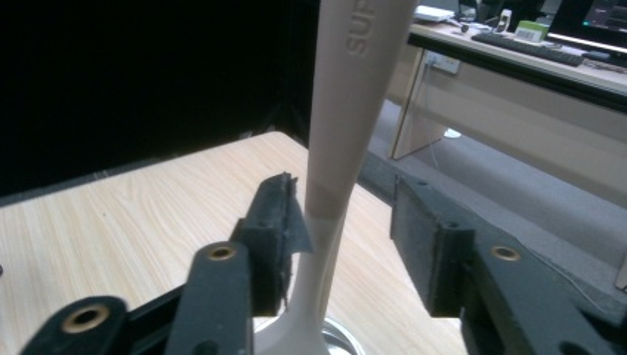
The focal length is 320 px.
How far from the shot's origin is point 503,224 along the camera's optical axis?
6.297 feet

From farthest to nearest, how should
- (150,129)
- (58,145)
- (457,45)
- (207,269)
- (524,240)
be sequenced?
(524,240)
(457,45)
(150,129)
(58,145)
(207,269)

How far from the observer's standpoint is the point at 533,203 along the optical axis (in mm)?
2129

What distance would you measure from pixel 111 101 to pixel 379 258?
2.300ft

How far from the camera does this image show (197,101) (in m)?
0.903

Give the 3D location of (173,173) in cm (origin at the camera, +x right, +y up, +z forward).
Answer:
(-26.3, 0.6, 60.7)

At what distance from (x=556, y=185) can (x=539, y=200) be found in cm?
33.3

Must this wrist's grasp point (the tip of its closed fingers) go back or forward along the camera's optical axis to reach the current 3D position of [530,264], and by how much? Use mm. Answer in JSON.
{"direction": "back", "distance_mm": 48}

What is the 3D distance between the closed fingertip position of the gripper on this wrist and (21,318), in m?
0.440

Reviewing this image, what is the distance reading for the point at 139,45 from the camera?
29.24 inches

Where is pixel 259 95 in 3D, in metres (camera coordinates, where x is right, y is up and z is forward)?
(-0.173, 0.265, 1.043)

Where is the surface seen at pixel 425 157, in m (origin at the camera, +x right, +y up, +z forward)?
(0.861, 0.151, 2.466)

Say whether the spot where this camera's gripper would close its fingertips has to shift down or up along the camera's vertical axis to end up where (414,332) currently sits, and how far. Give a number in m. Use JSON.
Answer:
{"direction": "down", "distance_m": 0.187}

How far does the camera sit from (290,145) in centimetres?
74.3

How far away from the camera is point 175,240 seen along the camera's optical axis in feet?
1.550

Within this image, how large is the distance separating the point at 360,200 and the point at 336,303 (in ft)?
0.764

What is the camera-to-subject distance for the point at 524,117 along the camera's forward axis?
1.631m

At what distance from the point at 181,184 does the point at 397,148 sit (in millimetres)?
1925

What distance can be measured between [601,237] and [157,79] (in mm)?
2476

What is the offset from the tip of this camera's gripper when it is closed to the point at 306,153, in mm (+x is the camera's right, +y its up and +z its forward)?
(-23, 61, 618)

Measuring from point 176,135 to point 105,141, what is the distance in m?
0.175

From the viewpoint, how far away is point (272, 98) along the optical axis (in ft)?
3.562

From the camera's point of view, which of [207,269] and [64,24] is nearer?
[207,269]

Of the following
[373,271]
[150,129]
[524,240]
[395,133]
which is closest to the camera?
[373,271]

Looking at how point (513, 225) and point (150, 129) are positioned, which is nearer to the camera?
point (150, 129)

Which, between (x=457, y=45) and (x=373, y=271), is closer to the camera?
(x=373, y=271)

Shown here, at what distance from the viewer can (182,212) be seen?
0.523m
